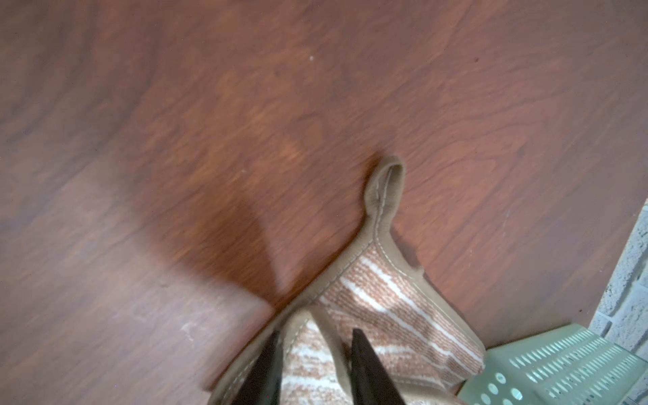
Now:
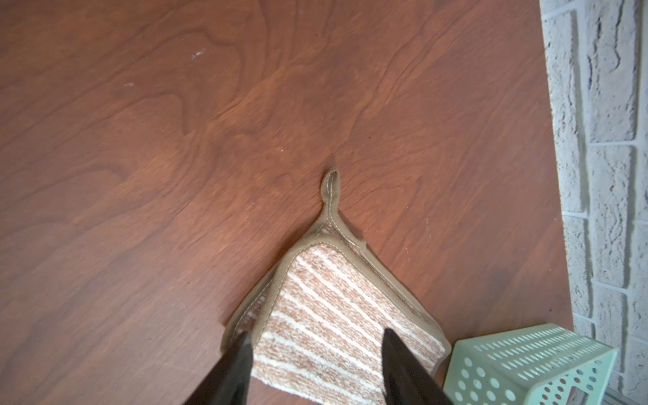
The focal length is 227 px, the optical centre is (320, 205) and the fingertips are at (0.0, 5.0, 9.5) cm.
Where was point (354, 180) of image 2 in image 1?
[431, 140]
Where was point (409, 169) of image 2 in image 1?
[514, 130]
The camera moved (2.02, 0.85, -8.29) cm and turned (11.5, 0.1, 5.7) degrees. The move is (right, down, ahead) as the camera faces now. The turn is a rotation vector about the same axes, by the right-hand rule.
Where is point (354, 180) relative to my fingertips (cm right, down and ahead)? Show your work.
In image 1: (431, 140)
Lens distortion: small
Corrected for the turn = (431, 140) rotated by (-11.5, -0.1, -5.7) degrees = (422, 177)
Disparity in x = 422 - 354 = 68 px
Pixels from centre = 422 - 320 = 102 px
Depth = (focal length * move right - pixels from centre * move ahead) / disparity = (227 * 2.02 - 102 * (-8.29)) / 68 = (458.54 - (-845.58)) / 68 = 1304.12 / 68 = 19.2 cm
Right of the camera = (x - centre x) * depth / focal length = (354 - 320) * 19.2 / 227 = 2.9 cm
Down from the camera = (y - centre y) * depth / focal length = (180 - 205) * 19.2 / 227 = -2.1 cm
Offset = (right, down, depth) - fingertips = (2.9, -2.1, 19.2) - (0.0, 5.0, 9.5) = (2.9, -7.1, 9.7) cm
Between the fingers? no
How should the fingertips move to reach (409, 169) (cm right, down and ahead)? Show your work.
In image 1: (514, 130)
Lens distortion: small
Corrected for the turn = (514, 130) rotated by (-11.5, -0.1, -5.7) degrees = (498, 160)
Disparity in x = 498 - 409 = 89 px
Pixels from centre = 498 - 320 = 178 px
Depth = (focal length * move right - pixels from centre * move ahead) / disparity = (227 * 2.02 - 178 * (-8.29)) / 89 = (458.54 - (-1475.62)) / 89 = 1934.16 / 89 = 21.7 cm
Right of the camera: about 8.6 cm
Down from the camera: about -3.3 cm
Offset = (right, down, depth) - fingertips = (8.6, -3.3, 21.7) - (0.0, 5.0, 9.5) = (8.6, -8.3, 12.2) cm
Between the fingers? no
